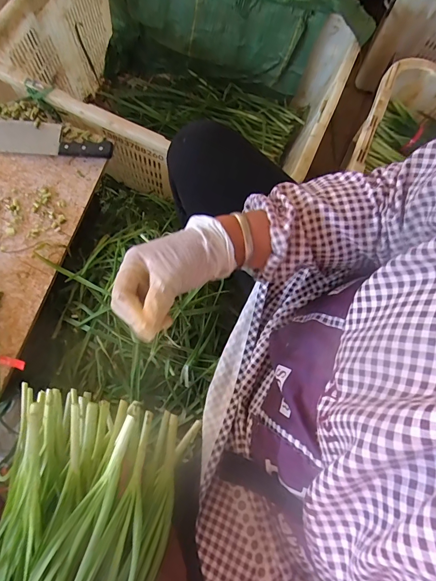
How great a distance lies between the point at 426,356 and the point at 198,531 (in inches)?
12.40

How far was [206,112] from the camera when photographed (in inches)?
34.39

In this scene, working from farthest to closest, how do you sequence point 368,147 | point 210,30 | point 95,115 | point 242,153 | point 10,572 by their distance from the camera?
point 210,30 → point 368,147 → point 95,115 → point 242,153 → point 10,572

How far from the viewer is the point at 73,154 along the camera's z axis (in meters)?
0.603

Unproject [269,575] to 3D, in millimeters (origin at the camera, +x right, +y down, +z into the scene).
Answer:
(52, 297, 400)

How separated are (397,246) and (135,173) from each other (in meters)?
0.617

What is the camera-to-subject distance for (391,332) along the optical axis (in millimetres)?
266

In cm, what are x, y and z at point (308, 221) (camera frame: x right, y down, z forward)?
(9.3, -7.3, 37.3)

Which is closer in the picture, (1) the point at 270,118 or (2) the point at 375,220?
(2) the point at 375,220

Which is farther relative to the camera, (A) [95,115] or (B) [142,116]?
(B) [142,116]

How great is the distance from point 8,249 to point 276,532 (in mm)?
561

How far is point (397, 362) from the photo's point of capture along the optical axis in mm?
256

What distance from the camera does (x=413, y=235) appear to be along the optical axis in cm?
35.3

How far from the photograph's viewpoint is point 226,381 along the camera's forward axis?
49.1cm

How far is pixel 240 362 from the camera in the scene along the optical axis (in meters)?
0.494

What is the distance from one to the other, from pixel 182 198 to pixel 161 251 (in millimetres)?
239

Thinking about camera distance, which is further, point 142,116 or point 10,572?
point 142,116

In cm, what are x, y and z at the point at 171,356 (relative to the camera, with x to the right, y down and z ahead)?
(-8.0, 11.0, 60.1)

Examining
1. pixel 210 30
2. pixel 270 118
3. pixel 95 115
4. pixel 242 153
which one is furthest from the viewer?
pixel 270 118

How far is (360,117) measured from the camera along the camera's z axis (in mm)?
1031

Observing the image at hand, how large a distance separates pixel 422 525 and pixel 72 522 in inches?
10.01

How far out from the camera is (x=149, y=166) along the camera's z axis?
739mm

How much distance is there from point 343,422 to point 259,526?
236 millimetres
